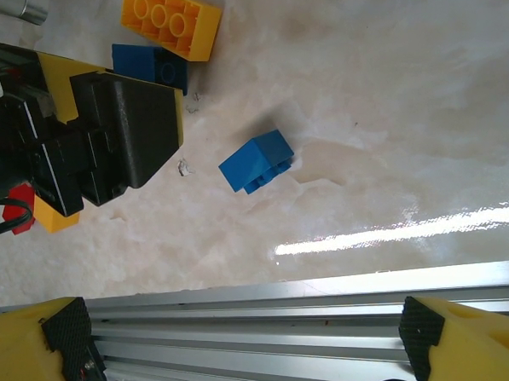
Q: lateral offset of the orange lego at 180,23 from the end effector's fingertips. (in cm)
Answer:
Left 3.8cm
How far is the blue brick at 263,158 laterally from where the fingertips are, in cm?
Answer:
Right 1.1cm
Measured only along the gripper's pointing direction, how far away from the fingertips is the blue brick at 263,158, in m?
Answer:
0.102m
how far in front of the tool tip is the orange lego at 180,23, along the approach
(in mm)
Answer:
153mm
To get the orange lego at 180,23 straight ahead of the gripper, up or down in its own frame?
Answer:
Up
